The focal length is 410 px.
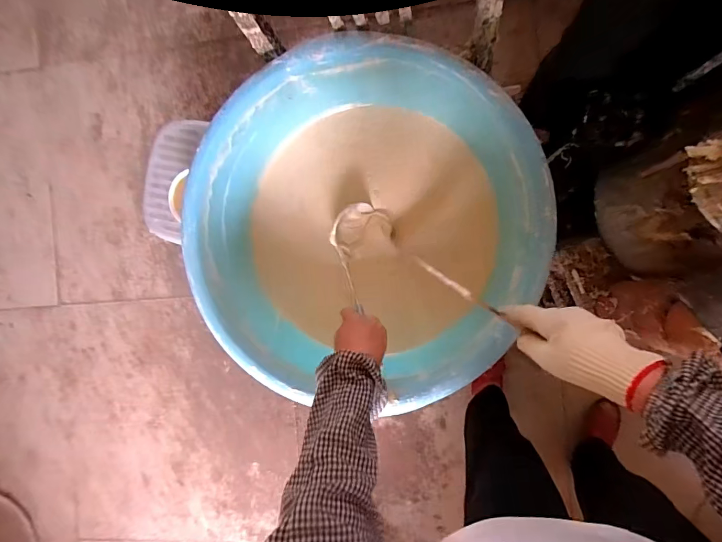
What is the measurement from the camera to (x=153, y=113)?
4.536 feet

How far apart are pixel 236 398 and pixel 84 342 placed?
0.590 metres

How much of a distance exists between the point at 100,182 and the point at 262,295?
3.425ft

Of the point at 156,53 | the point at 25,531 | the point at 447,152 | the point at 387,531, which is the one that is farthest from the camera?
the point at 25,531

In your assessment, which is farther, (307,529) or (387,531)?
(387,531)

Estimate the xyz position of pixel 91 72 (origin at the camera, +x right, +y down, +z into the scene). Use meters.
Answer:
(-0.896, -0.665, 1.421)

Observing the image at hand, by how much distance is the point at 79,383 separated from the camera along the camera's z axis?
145.6cm

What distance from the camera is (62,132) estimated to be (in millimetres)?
1448

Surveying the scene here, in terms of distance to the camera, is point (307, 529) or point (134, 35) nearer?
point (307, 529)

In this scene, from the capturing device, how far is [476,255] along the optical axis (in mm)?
704

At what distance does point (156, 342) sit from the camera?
136.8 cm

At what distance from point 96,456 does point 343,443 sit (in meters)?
1.482

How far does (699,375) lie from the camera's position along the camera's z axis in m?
0.305

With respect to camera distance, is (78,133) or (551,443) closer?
(551,443)

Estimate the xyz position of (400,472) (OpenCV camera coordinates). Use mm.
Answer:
(127, 623, 1260)

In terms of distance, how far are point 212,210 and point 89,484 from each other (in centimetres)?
137.5

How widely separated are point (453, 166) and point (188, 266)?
451 mm

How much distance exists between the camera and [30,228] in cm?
146.2

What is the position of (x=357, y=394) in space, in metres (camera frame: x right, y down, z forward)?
(-0.002, 0.125, 0.413)

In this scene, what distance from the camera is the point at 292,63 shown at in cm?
58.9

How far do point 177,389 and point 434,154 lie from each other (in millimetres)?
1157

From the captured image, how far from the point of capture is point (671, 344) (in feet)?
1.663

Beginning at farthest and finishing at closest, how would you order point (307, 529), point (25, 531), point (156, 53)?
point (25, 531), point (156, 53), point (307, 529)
